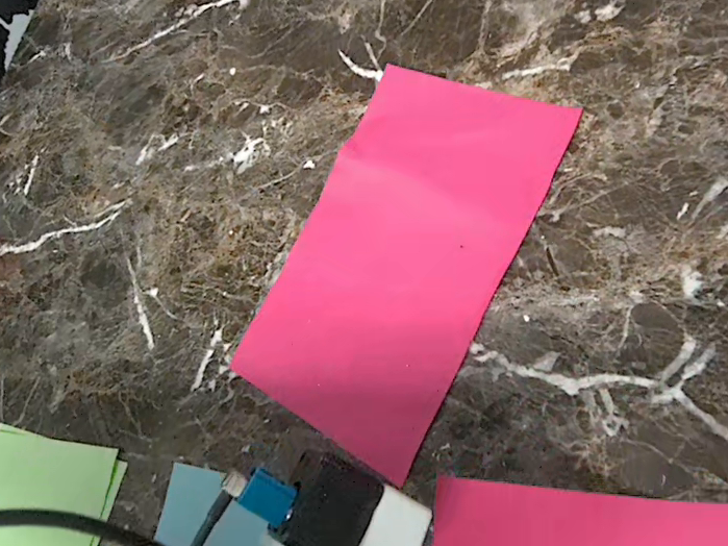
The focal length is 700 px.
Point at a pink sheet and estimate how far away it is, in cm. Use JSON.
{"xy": [366, 324], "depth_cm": 39.6}
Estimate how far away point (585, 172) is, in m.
0.368
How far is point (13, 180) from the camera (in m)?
0.639
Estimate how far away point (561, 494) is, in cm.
29.9
